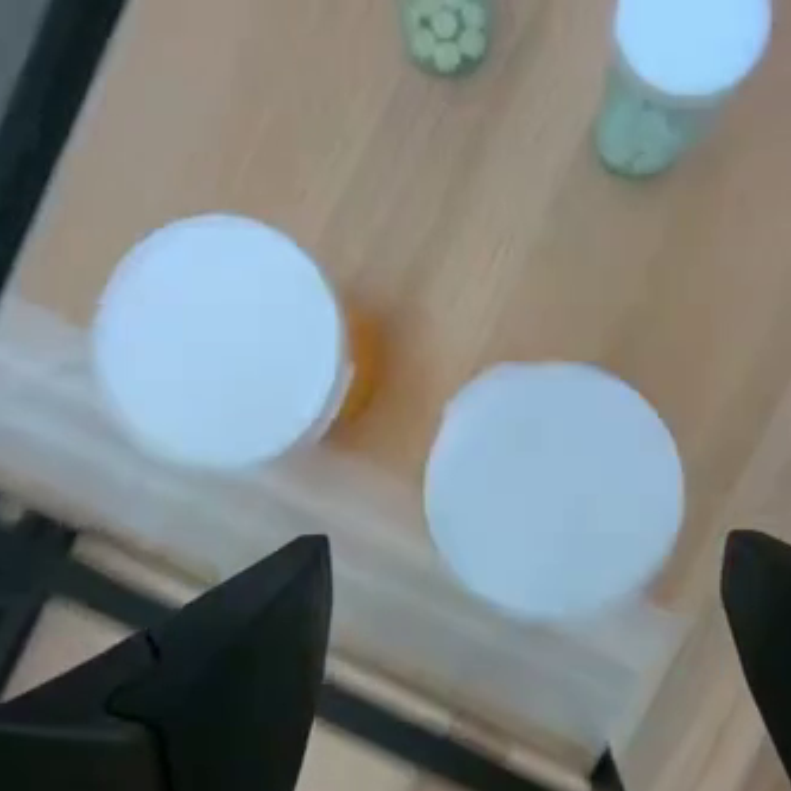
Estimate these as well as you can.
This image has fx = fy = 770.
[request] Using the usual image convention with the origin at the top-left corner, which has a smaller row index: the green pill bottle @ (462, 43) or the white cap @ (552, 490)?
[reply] the green pill bottle
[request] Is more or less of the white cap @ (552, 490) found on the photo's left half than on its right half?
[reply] less
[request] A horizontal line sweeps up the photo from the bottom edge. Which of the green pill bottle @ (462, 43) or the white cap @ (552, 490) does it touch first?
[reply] the white cap
